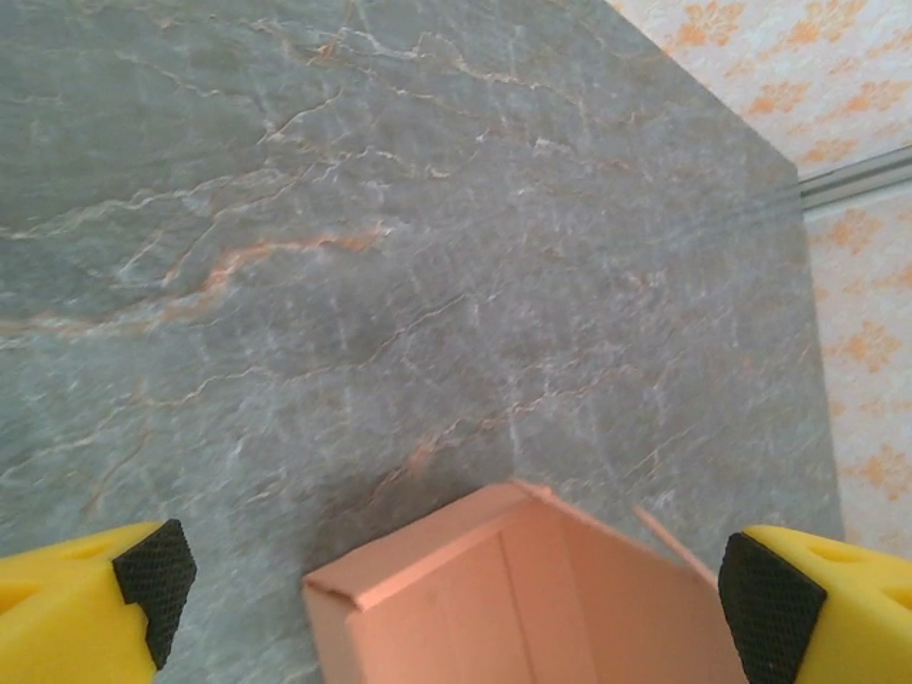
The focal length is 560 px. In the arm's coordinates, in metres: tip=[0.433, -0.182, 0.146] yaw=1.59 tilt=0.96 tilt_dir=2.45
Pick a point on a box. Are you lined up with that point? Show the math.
Box: at (505, 587)
Spot straight below the gripper: (199, 510)
Offset right in the image ~ 0.136 m
Offset up in the image ~ -0.042 m
Image right, in the arm's axes = (cos(yaw), sin(yaw)) = (cos(1.59), sin(1.59)) = (-0.019, 1.000)
Image up, in the arm's axes = (-sin(yaw), cos(yaw)) = (-1.000, -0.019)
Move = offset right * image right + offset up * image up = 0.136 * (-0.019, 1.000) + (-0.042) * (-1.000, -0.019) = (0.039, 0.137) m
Target = tip + move = (0.433, -0.182) + (0.039, 0.137) = (0.472, -0.045) m
Distance to move = sqrt(0.039**2 + 0.137**2) = 0.142 m
Lined up (within 0.02 m)? 0.142 >= 0.02, so no
